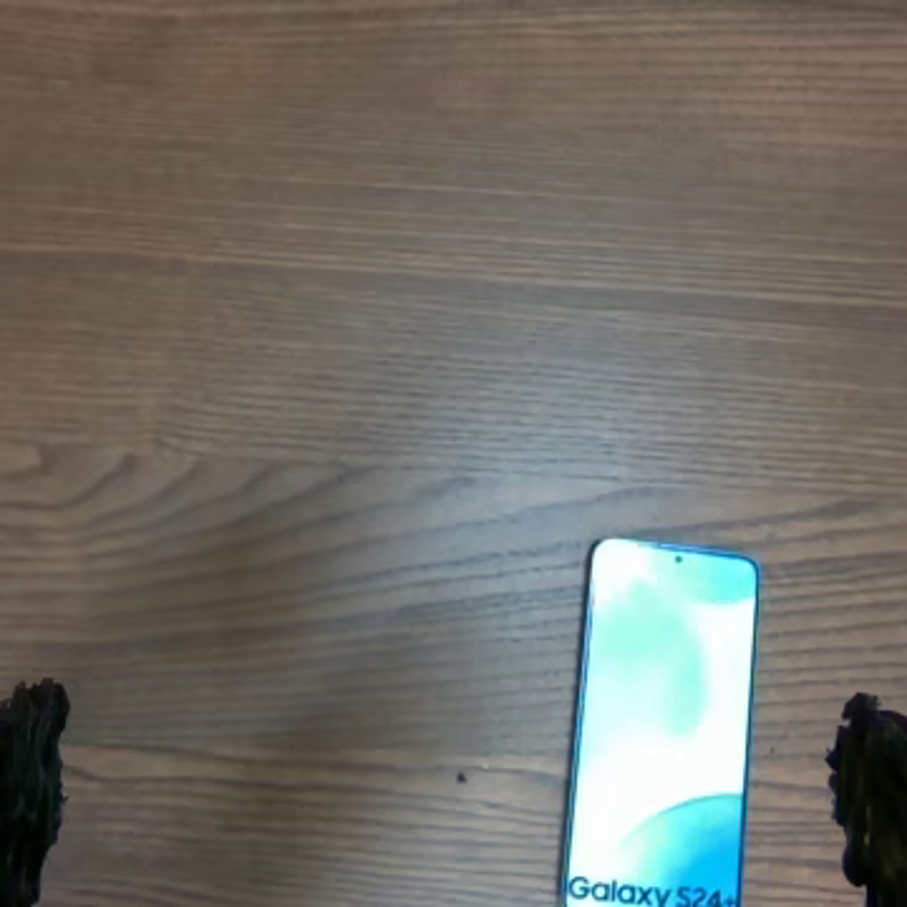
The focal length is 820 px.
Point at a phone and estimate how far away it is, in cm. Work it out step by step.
Position in the image: (653, 835)
Opposite edges: (578, 721), (748, 736)
Apparent span = √((748 − 578)² + (736 − 721)²) = 171 px
Actual span ≈ 7.4 cm
Distance = focal length × actual span / apparent span = 820 × 7.4 / 171 = 35.5 cm
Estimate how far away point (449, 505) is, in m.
0.36
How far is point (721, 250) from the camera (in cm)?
39.0
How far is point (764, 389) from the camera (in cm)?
38.1
